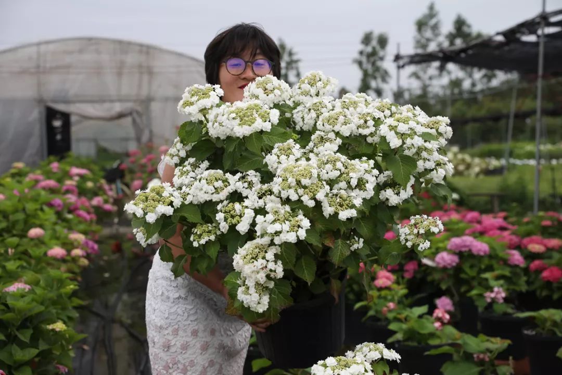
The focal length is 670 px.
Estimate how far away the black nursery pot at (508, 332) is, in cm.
379.5
